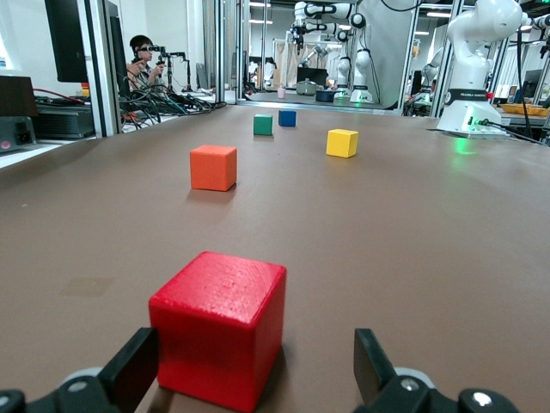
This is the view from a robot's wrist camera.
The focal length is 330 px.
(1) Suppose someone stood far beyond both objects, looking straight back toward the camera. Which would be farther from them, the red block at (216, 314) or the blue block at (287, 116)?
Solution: The red block
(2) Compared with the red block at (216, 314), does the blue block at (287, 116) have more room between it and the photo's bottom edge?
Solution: Yes
